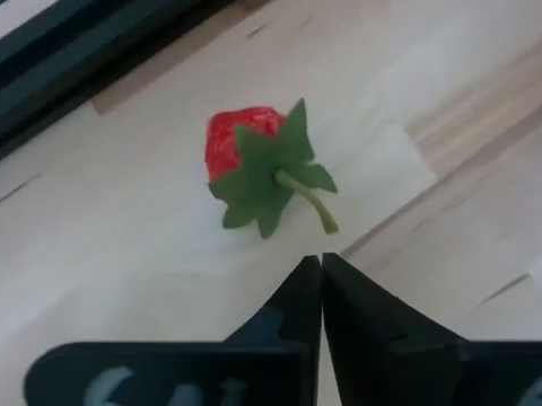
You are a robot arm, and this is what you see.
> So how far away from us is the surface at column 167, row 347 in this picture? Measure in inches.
The depth is 1.4 in.
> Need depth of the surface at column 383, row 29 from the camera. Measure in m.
Approximately 0.129 m.
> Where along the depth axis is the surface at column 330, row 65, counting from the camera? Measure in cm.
12.8 cm from the camera.
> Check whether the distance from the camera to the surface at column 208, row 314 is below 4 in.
No
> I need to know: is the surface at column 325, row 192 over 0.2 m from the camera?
No
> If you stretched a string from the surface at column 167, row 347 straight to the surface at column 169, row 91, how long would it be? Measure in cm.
Roughly 11.0 cm.
